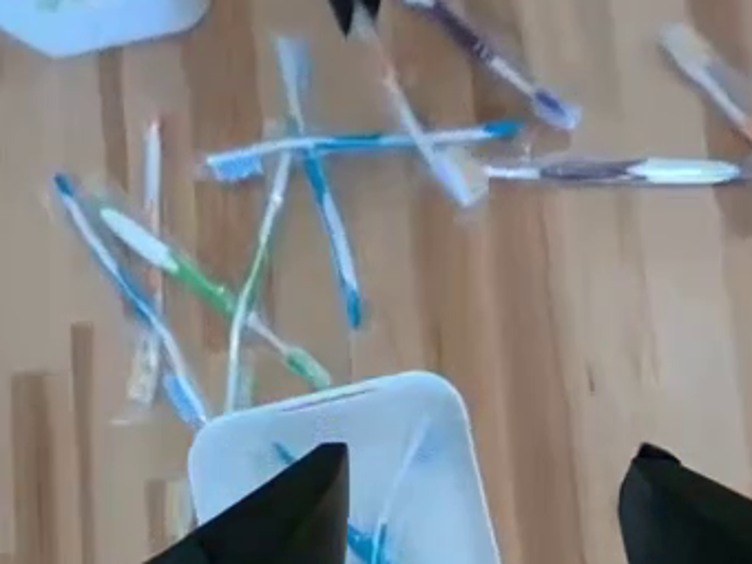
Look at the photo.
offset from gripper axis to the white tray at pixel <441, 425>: 0.1 inches to the right; 5.0 inches down.
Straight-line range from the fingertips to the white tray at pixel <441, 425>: 11.9 inches.
